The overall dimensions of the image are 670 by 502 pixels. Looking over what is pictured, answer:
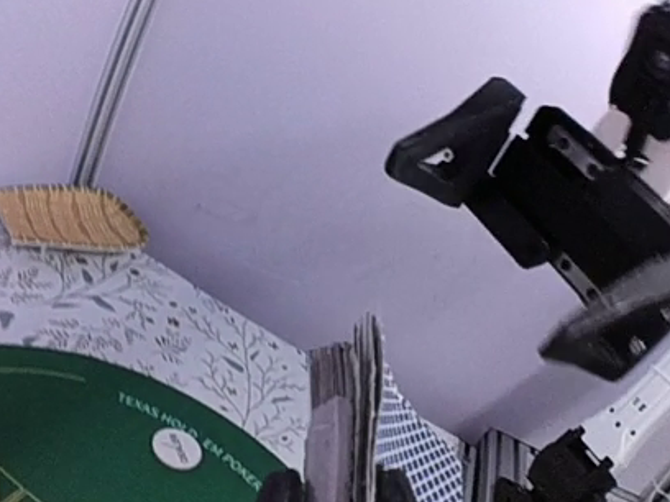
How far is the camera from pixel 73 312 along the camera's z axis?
0.581 metres

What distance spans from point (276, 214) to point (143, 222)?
228 mm

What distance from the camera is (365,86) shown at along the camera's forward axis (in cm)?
69.0

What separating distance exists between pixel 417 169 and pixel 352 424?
0.158 m

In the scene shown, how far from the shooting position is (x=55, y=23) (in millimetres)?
614

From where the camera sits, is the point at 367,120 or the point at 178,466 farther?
the point at 367,120

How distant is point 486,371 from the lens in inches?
29.24

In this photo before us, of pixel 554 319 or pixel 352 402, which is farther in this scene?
pixel 554 319

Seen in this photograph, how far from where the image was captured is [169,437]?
0.492 metres

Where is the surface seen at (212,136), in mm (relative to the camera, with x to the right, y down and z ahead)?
(-174, -160, 768)

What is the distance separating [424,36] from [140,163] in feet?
1.508

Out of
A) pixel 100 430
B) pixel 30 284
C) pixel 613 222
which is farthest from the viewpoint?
pixel 30 284

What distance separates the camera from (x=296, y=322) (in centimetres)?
80.3

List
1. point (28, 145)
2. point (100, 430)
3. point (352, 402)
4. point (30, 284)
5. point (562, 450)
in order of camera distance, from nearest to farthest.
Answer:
point (352, 402) < point (100, 430) < point (562, 450) < point (30, 284) < point (28, 145)

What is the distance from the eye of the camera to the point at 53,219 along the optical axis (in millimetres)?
705

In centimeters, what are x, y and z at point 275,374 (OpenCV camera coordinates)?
(-7.2, 15.1, 66.8)

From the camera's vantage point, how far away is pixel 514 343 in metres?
0.722

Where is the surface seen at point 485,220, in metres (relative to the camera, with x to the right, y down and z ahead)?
(0.075, -0.015, 0.272)

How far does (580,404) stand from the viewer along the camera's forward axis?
0.719 meters

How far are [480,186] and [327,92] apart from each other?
475mm

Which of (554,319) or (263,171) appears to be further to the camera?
(263,171)

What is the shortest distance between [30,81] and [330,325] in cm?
52.9

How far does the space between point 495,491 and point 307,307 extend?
1.175 feet
